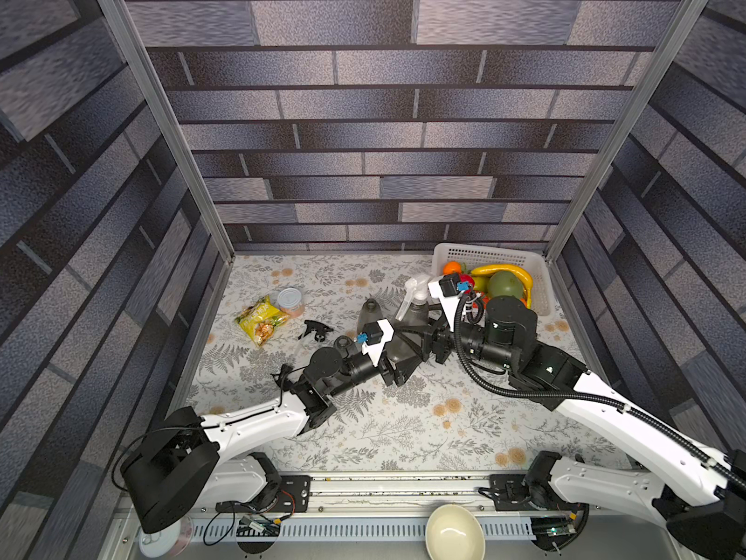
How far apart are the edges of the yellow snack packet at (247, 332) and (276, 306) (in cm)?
11.0
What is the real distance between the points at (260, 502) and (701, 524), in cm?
67.7
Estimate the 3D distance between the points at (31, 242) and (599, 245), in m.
1.320
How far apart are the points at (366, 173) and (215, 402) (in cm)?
77.8
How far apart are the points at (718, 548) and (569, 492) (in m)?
0.217
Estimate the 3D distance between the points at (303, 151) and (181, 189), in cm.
37.4
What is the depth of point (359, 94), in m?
0.862
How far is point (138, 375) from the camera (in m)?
0.802
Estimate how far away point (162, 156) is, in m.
0.905
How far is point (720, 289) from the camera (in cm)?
65.8
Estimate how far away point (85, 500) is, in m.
0.658
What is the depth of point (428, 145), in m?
0.971
